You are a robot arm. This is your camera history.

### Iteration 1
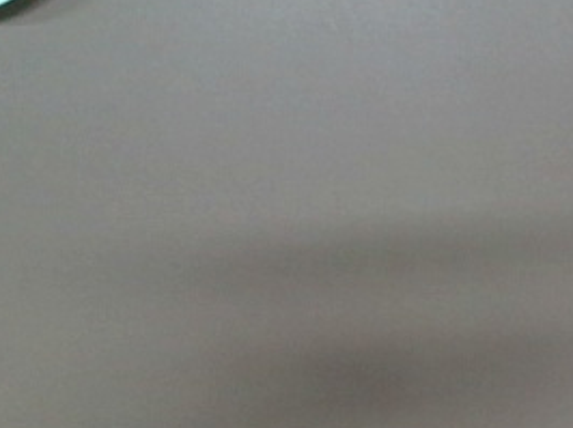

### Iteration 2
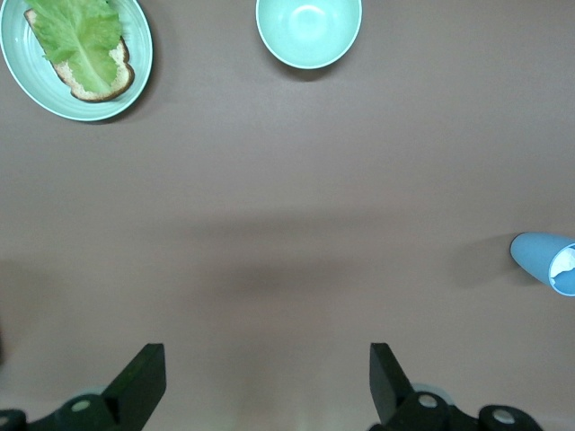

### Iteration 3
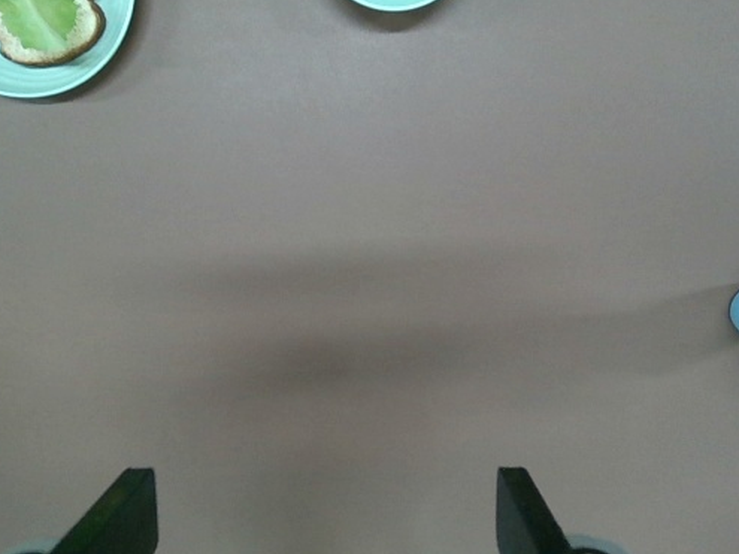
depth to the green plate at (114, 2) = 47.5 cm
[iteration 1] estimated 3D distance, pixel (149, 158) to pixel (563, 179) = 26.7 cm
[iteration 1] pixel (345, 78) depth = 52.9 cm
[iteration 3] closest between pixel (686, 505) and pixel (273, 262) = pixel (273, 262)
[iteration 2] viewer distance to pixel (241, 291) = 57.5 cm
